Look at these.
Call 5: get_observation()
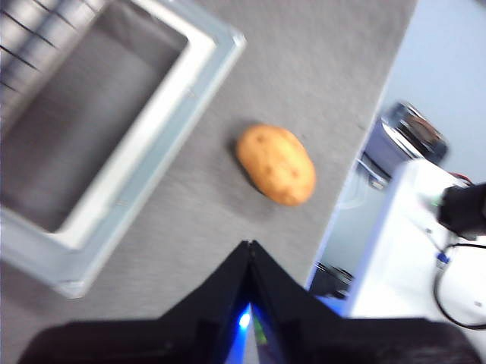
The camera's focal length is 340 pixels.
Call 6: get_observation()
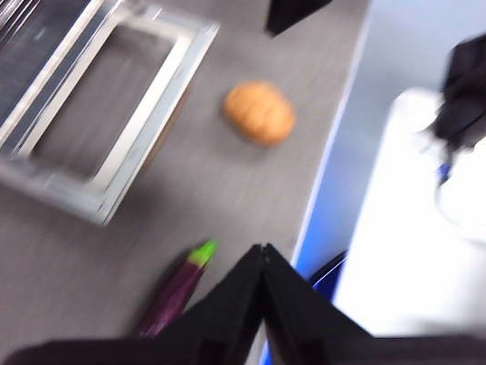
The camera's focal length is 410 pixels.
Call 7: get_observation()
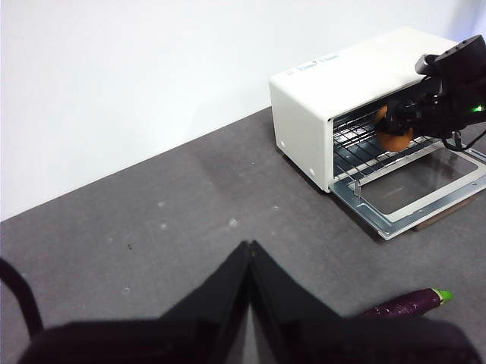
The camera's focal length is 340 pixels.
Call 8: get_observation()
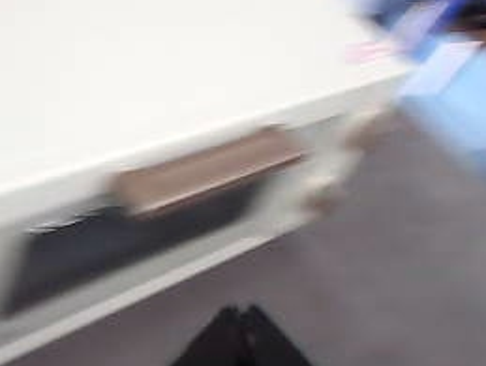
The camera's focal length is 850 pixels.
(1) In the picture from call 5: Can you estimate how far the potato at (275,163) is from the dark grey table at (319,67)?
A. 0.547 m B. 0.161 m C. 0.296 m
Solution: B
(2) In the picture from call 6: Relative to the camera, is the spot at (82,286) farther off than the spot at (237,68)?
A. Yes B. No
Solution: B
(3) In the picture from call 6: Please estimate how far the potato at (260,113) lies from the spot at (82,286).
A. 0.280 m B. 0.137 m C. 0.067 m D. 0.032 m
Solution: A
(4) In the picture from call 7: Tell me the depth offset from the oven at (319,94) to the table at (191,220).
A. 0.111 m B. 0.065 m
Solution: A
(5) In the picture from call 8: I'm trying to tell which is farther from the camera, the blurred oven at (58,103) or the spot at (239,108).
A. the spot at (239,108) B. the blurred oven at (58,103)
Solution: A
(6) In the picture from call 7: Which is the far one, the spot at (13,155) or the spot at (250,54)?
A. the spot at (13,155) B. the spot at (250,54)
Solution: B
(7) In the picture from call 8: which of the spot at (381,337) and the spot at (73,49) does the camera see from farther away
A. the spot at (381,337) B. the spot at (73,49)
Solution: A
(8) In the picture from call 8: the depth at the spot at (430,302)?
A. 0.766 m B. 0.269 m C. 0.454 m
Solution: A
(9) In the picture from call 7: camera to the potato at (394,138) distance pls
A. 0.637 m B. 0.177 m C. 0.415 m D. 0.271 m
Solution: A
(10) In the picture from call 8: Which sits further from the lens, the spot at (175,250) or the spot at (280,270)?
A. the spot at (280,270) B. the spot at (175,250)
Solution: A
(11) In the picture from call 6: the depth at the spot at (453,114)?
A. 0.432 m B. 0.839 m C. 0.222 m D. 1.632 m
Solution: A
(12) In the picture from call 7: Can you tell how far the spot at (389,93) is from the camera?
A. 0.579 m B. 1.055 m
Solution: A
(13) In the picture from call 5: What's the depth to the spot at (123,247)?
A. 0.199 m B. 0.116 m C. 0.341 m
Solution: C
